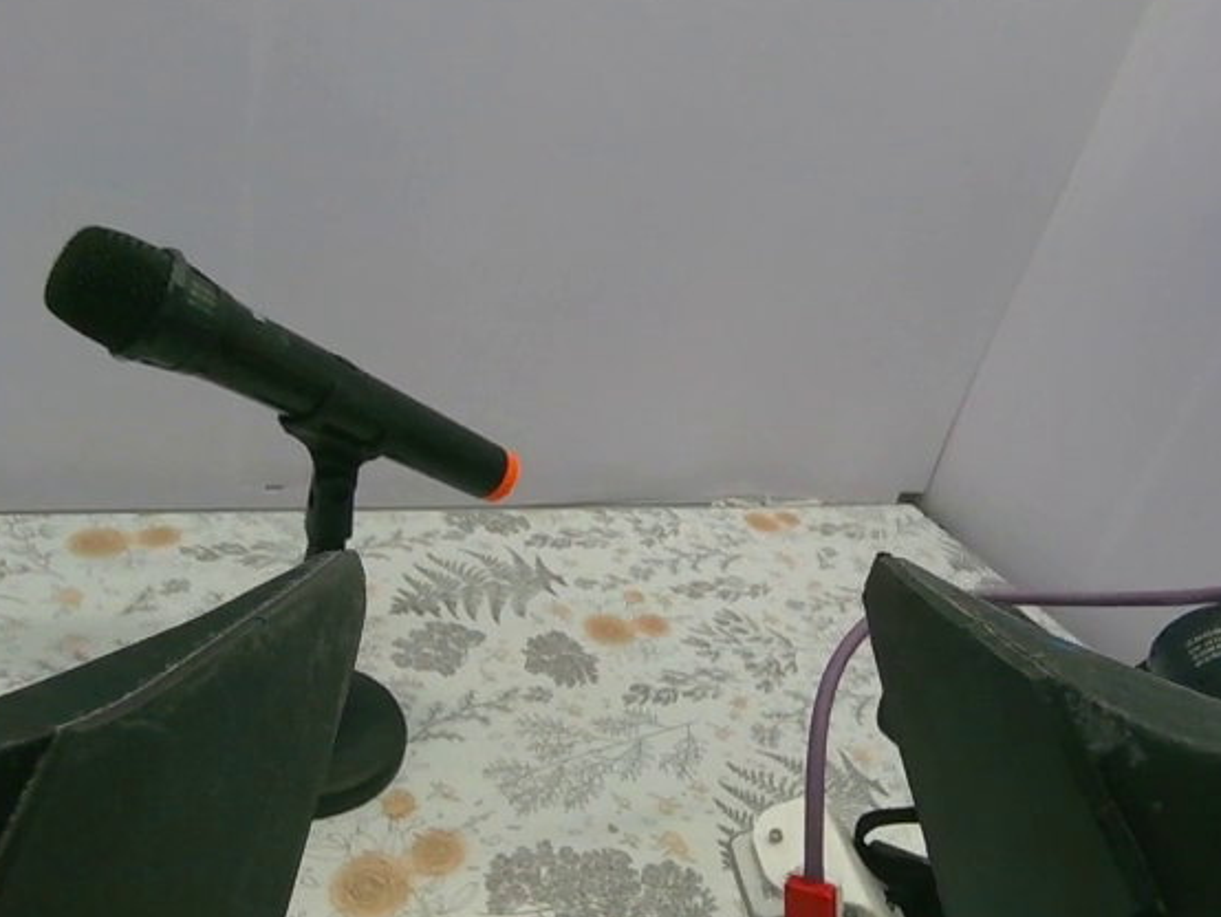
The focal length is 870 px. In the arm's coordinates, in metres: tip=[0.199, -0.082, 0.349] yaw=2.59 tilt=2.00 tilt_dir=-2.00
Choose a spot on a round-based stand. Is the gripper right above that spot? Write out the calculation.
Round-based stand: at (369, 748)
Going straight down, the gripper lands: below the picture
Offset right in the picture ~ -0.075 m
Offset up in the picture ~ 0.264 m
Picture right, in the arm's axes = (cos(yaw), sin(yaw)) = (cos(2.59), sin(2.59)) = (-0.852, 0.524)
Picture up, in the arm's axes = (-sin(yaw), cos(yaw)) = (-0.524, -0.852)
Move = offset right * picture right + offset up * picture up = -0.075 * (-0.852, 0.524) + 0.264 * (-0.524, -0.852) = (-0.074, -0.264) m
Target = tip + move = (0.199, -0.082) + (-0.074, -0.264) = (0.125, -0.346) m
Distance to move = sqrt((-0.074)**2 + (-0.264)**2) = 0.274 m
Lined up (within 0.02 m)? 0.274 >= 0.02, so no
